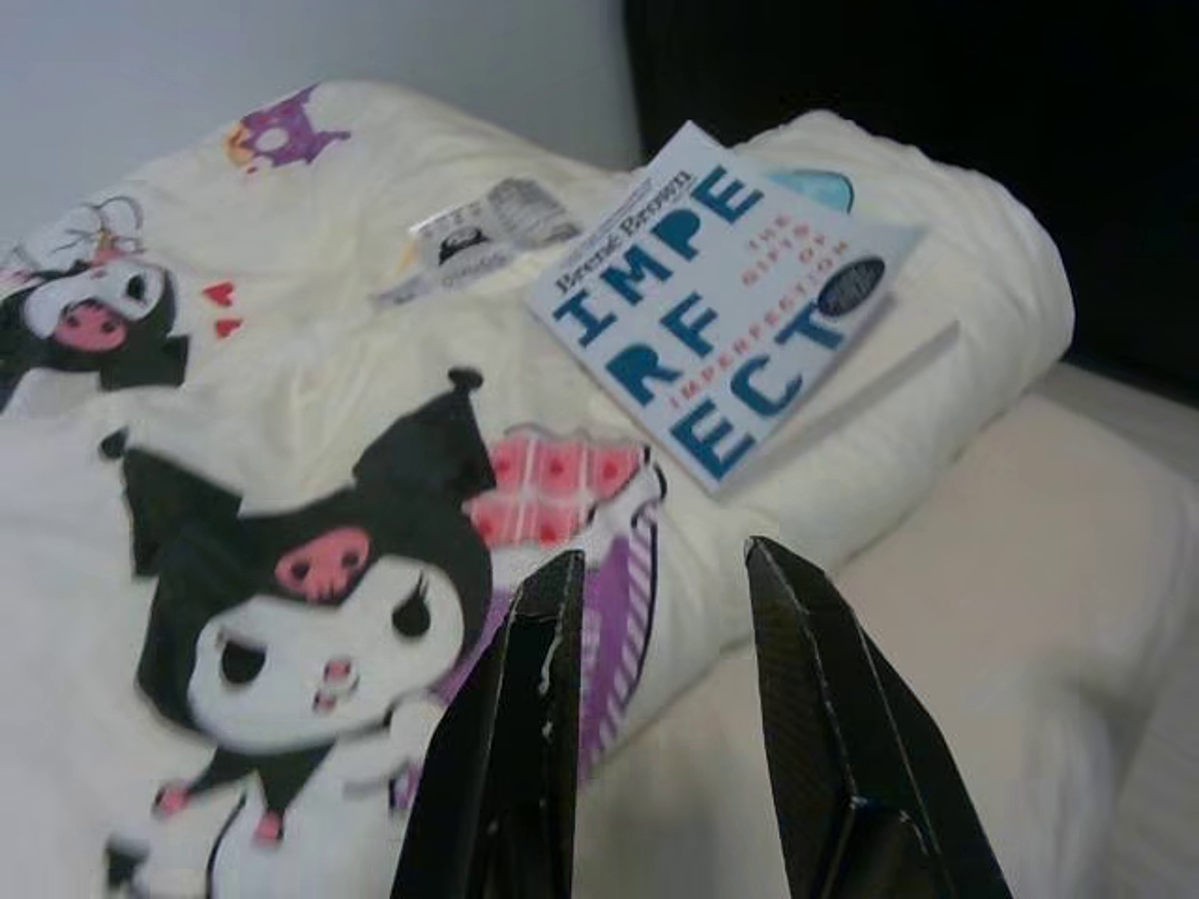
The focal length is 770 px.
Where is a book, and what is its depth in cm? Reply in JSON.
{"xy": [722, 311], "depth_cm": 38.3}
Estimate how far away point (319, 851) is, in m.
0.264
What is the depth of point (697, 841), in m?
0.314
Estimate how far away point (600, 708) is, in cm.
30.4
